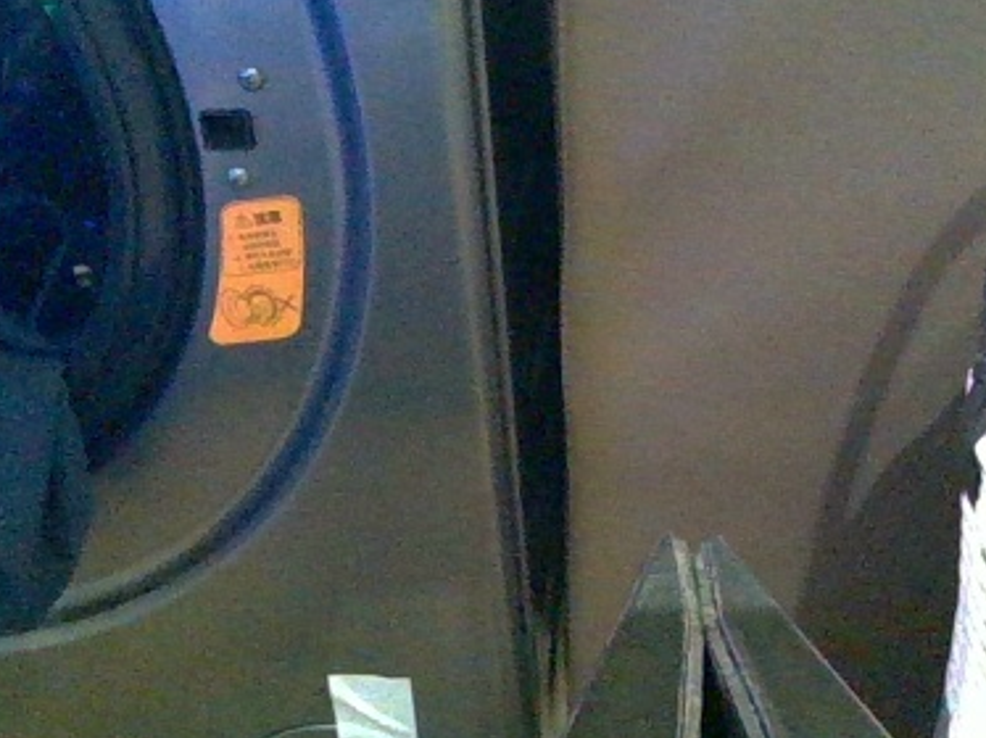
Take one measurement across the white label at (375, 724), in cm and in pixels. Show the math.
Actual span ≈ 4.0 cm
Endpoints: (336, 724), (415, 724)
Span in the image = 415 - 336 = 79 px
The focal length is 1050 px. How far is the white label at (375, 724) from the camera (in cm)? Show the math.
Depth = focal length × actual span / span in the image = 1050 × 4.0 / 79 = 53.2 cm
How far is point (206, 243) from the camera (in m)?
0.392
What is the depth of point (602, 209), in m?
0.401
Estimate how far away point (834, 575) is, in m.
0.481
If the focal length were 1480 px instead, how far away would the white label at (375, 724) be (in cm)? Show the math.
Depth = focal length × actual span / span in the image = 1480 × 4.0 / 79 = 74.9 cm
